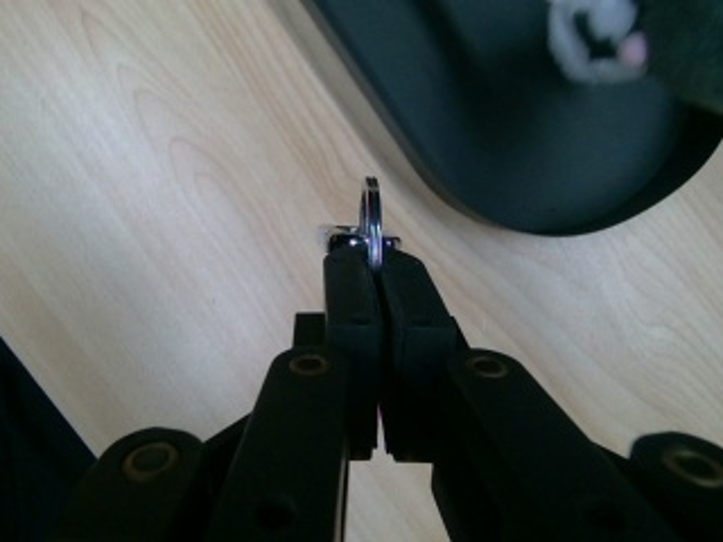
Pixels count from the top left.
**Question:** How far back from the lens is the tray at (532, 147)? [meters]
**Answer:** I'd say 0.252 m.

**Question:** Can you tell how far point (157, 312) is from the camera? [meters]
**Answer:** Estimated at 0.252 m.

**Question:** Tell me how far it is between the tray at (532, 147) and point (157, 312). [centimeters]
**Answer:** That's roughly 21.0 cm.

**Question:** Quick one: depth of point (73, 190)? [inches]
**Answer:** About 9.6 in.

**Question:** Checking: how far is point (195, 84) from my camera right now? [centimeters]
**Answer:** Point (195, 84) sits about 24.1 cm away.

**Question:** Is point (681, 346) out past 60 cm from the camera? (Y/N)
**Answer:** N

